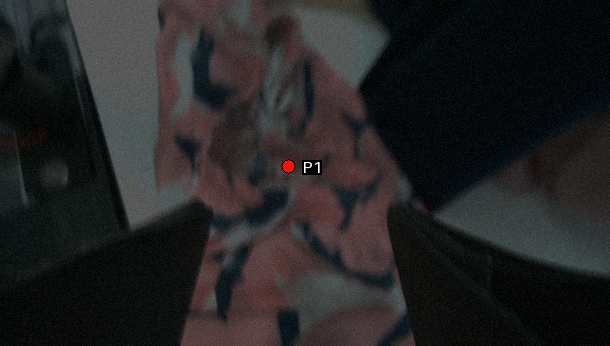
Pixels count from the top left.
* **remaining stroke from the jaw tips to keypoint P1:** 9.1 cm
